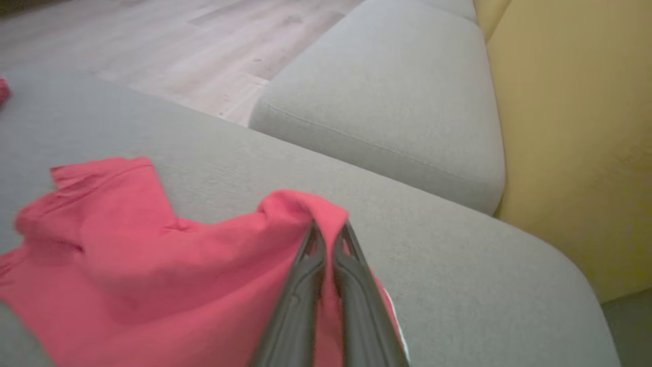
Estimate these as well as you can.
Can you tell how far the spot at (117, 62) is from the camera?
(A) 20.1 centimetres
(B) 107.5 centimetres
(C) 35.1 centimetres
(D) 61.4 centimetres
B
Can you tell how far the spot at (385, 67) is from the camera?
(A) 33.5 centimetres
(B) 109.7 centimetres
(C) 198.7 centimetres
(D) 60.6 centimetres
D
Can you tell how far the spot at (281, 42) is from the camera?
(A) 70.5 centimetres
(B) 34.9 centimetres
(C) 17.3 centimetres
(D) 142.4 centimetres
D
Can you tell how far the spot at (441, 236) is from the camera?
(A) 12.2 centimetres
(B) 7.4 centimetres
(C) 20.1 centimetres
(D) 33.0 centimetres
D
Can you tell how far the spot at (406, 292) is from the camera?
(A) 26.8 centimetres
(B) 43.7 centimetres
A
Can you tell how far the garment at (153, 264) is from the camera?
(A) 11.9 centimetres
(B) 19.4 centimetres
B
